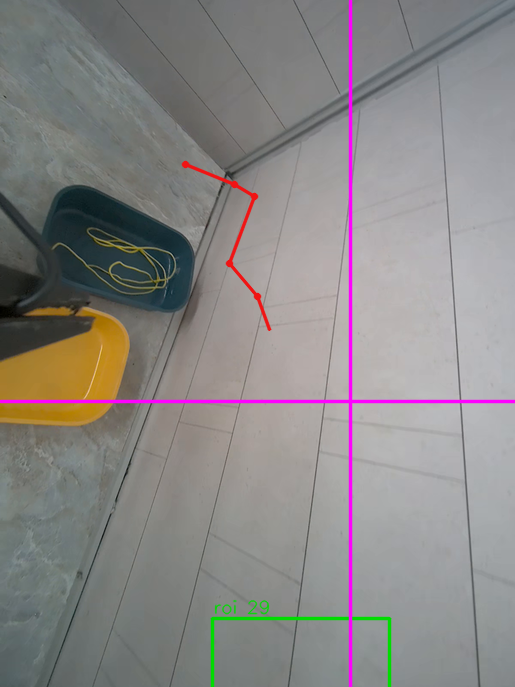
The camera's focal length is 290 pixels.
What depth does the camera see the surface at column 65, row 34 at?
44.8 centimeters

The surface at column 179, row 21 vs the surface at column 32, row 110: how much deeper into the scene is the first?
8.4 centimeters

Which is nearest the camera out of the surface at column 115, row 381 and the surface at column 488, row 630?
The surface at column 488, row 630

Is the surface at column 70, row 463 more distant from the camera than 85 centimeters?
No

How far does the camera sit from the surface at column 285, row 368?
43.5 centimeters

